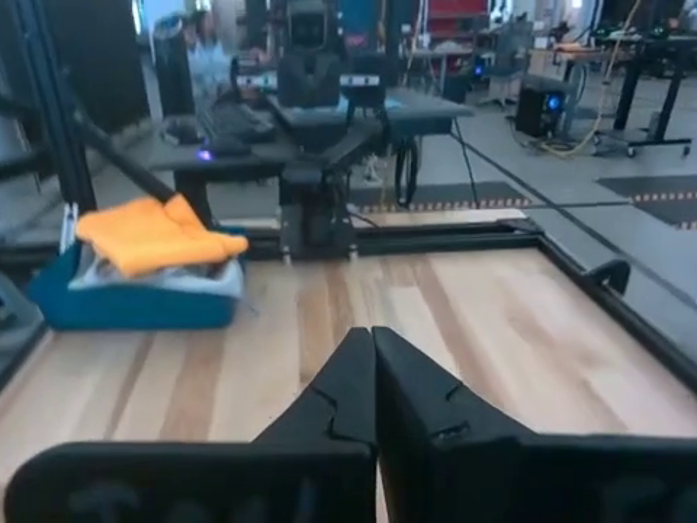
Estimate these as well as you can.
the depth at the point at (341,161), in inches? It's 28.4 inches away.
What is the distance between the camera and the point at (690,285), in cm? Somewhere near 244.5 centimeters.
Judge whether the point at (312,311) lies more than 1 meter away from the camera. No.
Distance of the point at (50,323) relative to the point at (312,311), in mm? About 334 millimeters apart.
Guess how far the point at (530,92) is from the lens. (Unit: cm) Approximately 494.1 centimeters.
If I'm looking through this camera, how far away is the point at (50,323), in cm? Its depth is about 56.7 centimeters.
